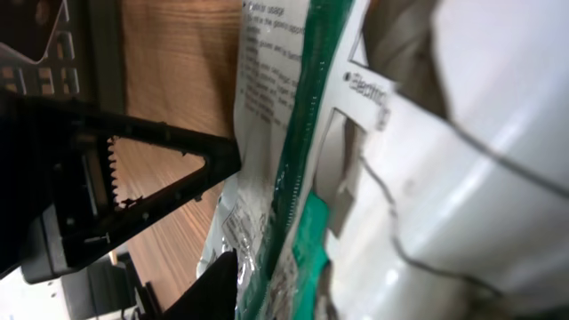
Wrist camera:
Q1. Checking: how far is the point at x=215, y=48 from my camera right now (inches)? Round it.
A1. 6

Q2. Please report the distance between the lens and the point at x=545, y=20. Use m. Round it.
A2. 0.05

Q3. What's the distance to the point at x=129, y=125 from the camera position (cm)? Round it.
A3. 12

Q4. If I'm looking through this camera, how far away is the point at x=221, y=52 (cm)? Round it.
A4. 15

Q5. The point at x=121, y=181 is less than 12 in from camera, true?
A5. Nope

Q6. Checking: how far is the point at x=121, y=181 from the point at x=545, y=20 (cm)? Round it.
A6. 53

